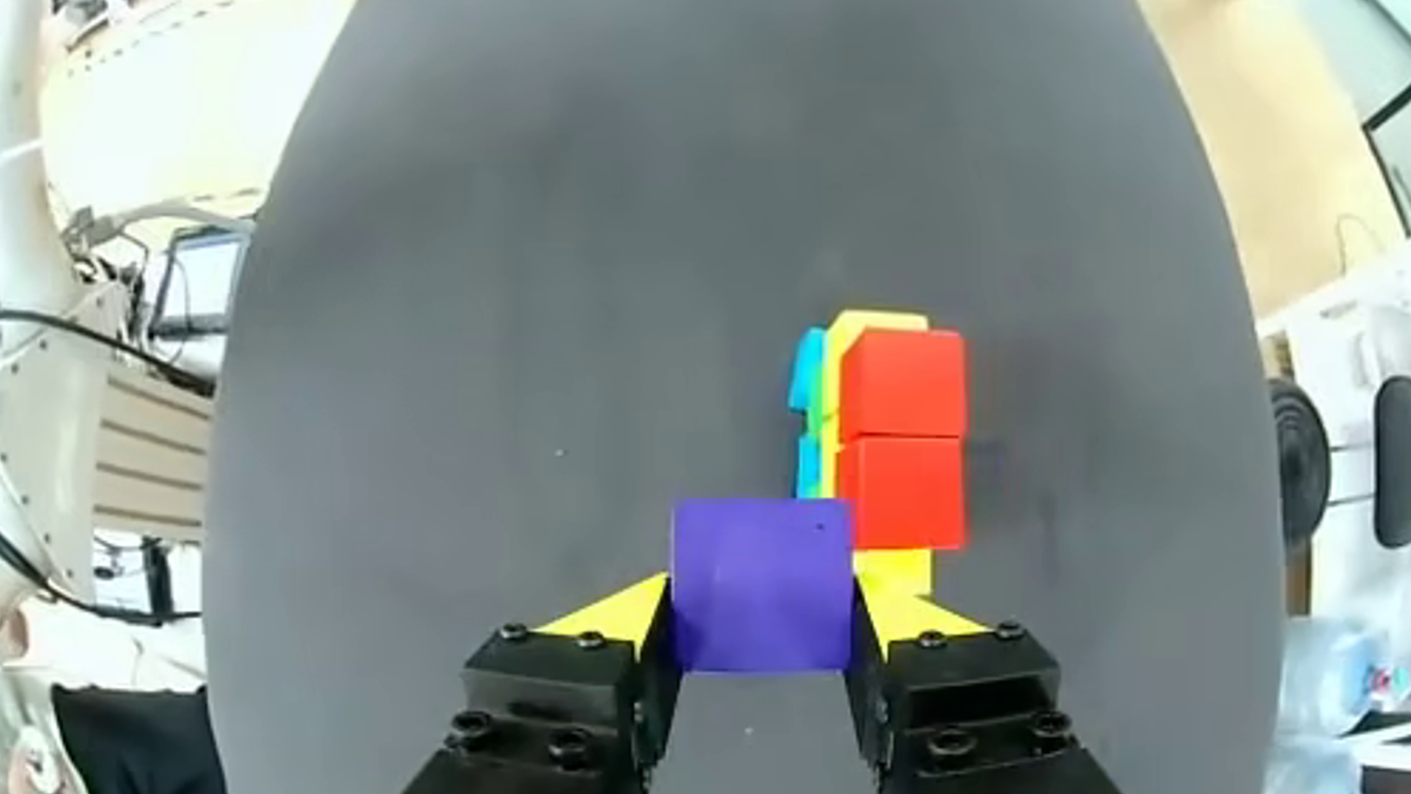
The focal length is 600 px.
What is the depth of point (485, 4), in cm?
32.5
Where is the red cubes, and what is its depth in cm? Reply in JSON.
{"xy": [903, 445], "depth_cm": 15.6}
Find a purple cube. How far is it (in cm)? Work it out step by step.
Position in the image: (758, 584)
Edges: (669, 586), (852, 586)
Apparent size = 852 - 669 = 183 px
Real size ≈ 2.9 cm
Distance = focal length * real size / apparent size = 600 * 2.9 / 183 = 9.5 cm
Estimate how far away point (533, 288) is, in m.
0.275
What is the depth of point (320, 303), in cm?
25.6
